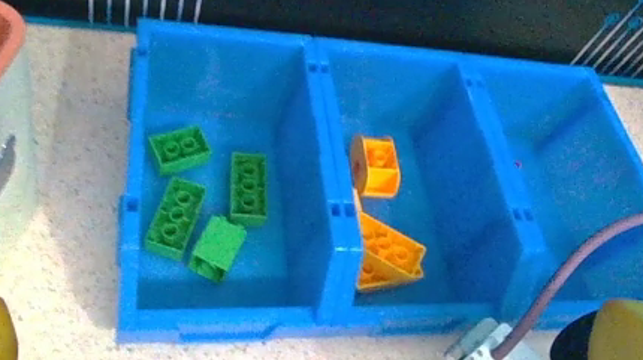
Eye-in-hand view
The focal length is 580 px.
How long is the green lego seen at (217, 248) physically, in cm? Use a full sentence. In the real world, the longest dimension of the green lego seen at (217, 248) is about 4.8 cm.
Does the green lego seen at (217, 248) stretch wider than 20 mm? yes
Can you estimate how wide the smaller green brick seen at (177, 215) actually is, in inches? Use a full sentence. Edge to edge, the smaller green brick seen at (177, 215) spans 1.3 in.
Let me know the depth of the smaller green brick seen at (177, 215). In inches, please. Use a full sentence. The distance from the camera to the smaller green brick seen at (177, 215) is 19.2 in.
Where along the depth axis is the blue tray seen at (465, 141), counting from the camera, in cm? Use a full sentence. The camera is separated from the blue tray seen at (465, 141) by 52.8 cm.
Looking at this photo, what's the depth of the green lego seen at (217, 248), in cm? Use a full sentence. The z-distance from the camera to the green lego seen at (217, 248) is 46.3 cm.
